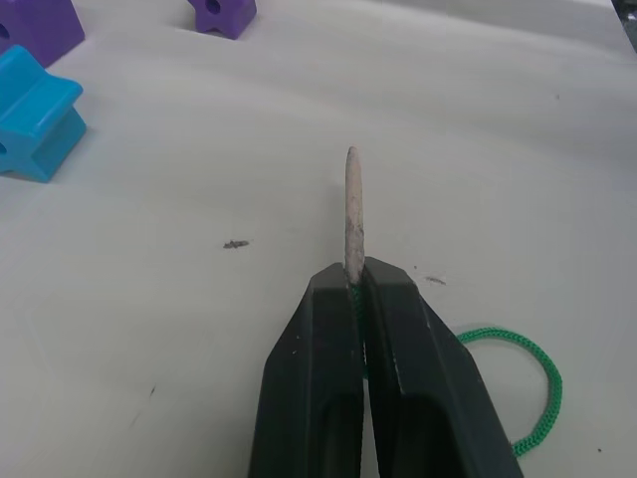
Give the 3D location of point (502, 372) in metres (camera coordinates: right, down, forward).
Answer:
(0.049, 0.036, 0.102)

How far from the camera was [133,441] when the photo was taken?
87mm

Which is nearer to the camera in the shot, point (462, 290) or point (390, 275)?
point (390, 275)

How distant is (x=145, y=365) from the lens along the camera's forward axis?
0.317ft

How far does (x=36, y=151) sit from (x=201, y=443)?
101 mm

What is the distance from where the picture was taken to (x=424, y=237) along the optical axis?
125mm

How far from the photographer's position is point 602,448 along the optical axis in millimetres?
92

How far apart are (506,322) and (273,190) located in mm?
82

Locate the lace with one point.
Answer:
[351, 213]

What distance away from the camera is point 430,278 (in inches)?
4.62

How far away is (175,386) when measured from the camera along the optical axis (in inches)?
3.70

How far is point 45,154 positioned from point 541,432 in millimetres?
162

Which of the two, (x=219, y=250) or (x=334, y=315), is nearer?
(x=334, y=315)

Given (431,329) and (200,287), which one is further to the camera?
(200,287)

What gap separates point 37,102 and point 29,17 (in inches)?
2.31

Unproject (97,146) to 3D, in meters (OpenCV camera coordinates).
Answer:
(-0.080, -0.032, 0.141)

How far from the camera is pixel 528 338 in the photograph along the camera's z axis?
0.353 feet

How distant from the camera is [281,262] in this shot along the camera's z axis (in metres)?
0.116
